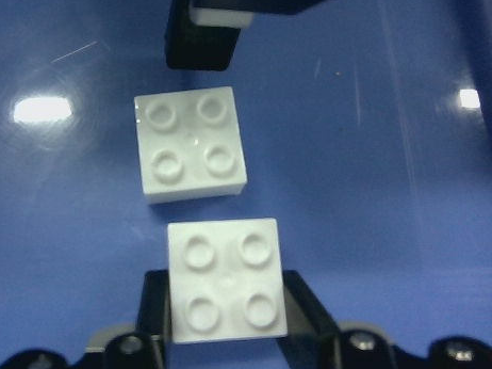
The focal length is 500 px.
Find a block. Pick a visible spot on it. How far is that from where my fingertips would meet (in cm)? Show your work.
Where the fingertips would meet: pixel (223, 301), depth ≈ 16.0 cm
Block: pixel (224, 261), depth ≈ 13.7 cm
Ahead = object depth - fingertip depth = 13.7 - 16.0 = -2.3 cm
Right of the fingertips ≈ -0.2 cm
Down from the fingertips ≈ -1.9 cm
Straight-line distance = √(ahead² + right² + down²) = √((-2.3)² + (-0.2)² + (-1.9)²) = 3.0 cm
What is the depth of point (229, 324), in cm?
13.0
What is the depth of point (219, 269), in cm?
13.6
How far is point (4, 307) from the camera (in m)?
0.156
